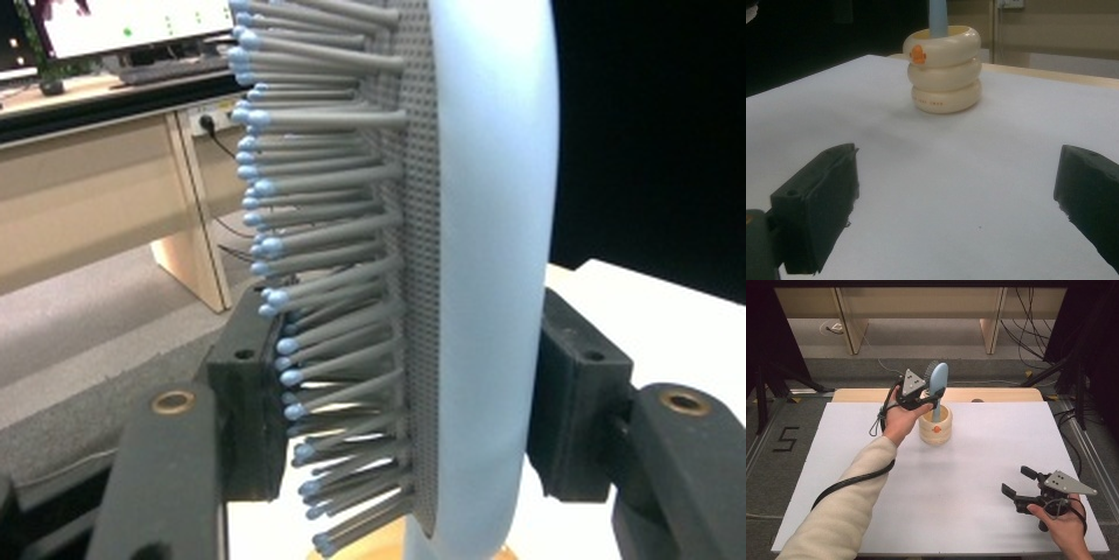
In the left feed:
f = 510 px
| the hairbrush seen at (483, 268) vs point (188, 179) closest | the hairbrush seen at (483, 268) |
| point (712, 201) vs point (238, 409) closest | point (238, 409) |
| point (581, 309) vs point (11, 67) closest | point (581, 309) |
| point (123, 397) vs point (560, 365) closest | point (560, 365) |
| dist point (188, 179) to the hairbrush seen at (483, 268) | 1.542 m |
| point (560, 365) to point (123, 397) straight line | 1.529 m |
| straight-line distance point (712, 201) to point (11, 67) | 1.708 m |
